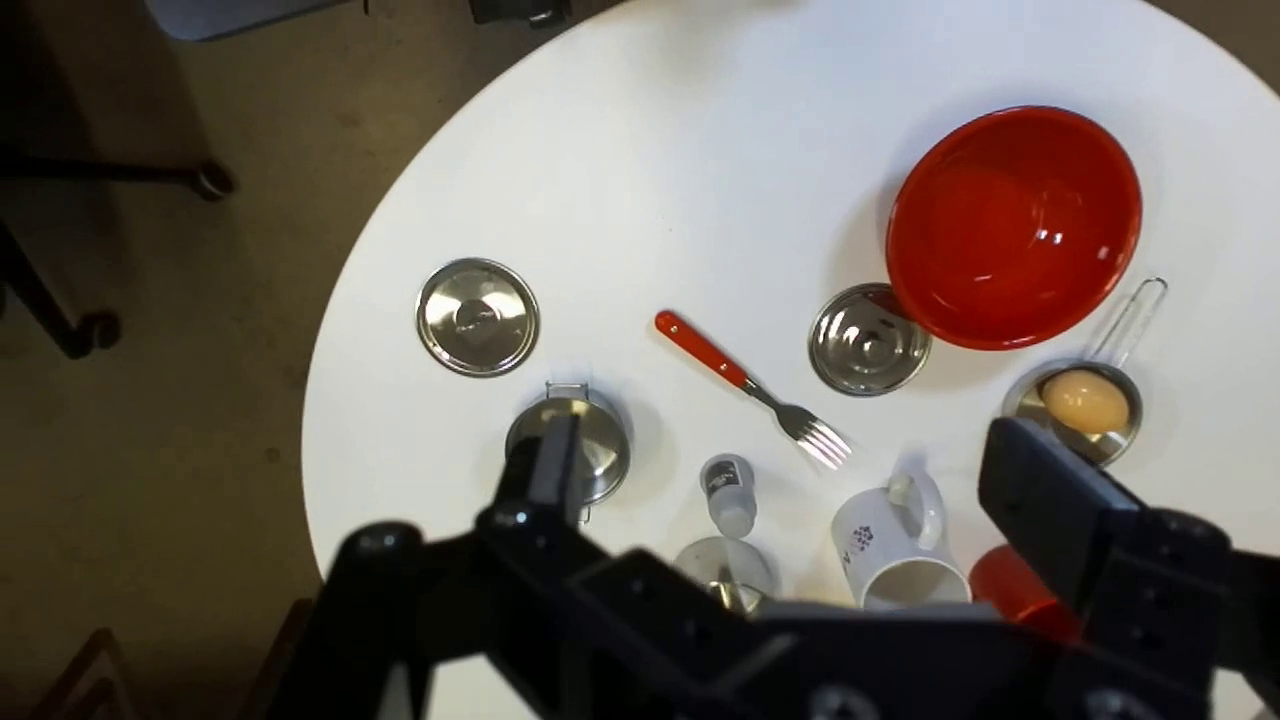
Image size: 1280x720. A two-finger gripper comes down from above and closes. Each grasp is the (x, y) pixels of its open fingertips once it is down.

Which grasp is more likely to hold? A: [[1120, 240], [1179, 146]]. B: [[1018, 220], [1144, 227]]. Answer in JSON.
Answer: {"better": "B", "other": "finger_hits_object"}

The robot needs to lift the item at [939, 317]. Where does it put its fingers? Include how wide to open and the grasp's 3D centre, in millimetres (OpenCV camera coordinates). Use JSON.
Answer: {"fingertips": [[1014, 193], [1071, 98]], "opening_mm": 67, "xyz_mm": [270, -145, 492]}

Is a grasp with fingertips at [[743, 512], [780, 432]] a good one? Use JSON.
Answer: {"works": false, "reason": "finger_hits_object"}

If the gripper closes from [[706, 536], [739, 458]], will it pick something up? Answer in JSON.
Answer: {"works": true}

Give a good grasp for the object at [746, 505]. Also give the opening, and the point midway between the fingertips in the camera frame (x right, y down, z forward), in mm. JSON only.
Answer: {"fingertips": [[694, 503], [768, 498]], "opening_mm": 58, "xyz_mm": [72, 110, 582]}

